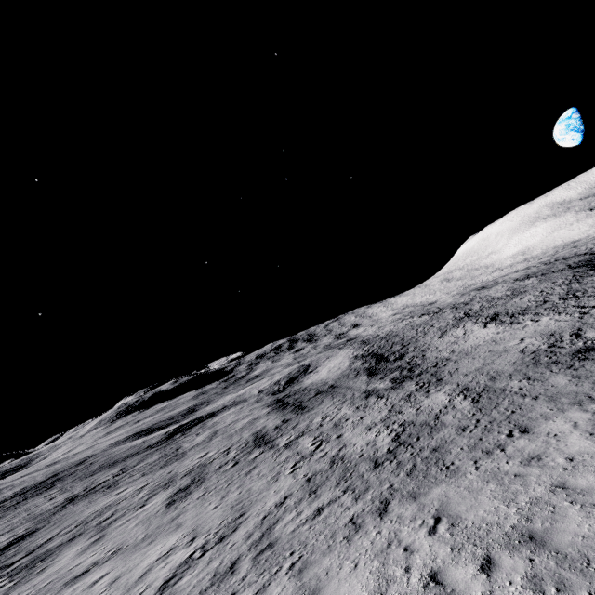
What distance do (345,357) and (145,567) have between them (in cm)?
5141

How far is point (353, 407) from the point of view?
2686cm

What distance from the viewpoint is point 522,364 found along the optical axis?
71.8ft

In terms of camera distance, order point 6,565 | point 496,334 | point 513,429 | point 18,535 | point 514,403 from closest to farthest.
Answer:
point 513,429 < point 514,403 < point 6,565 < point 18,535 < point 496,334

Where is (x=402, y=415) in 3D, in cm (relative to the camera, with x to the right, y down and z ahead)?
(708, 796, 2012)

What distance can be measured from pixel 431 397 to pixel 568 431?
38.4 ft

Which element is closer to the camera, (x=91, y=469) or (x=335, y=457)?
(x=335, y=457)

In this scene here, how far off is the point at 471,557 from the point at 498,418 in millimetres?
9847

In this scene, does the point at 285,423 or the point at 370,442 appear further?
the point at 285,423

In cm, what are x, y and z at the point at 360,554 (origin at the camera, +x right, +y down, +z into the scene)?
(164, 673, 779)

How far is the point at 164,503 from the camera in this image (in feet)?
68.0

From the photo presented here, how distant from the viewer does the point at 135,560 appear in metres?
13.8

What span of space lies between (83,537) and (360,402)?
22.8 m

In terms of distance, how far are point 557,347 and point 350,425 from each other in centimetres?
1749

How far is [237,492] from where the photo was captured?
17500mm

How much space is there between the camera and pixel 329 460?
1675 centimetres

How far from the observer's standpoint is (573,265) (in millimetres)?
60562

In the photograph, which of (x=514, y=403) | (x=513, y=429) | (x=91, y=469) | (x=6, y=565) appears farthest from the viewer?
(x=91, y=469)

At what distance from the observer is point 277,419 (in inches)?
1309

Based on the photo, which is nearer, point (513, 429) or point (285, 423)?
point (513, 429)

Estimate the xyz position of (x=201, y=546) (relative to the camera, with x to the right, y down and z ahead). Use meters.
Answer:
(-4.02, 10.39, 12.43)

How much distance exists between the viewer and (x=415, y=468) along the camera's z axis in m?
12.0

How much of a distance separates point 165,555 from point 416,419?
14473 mm
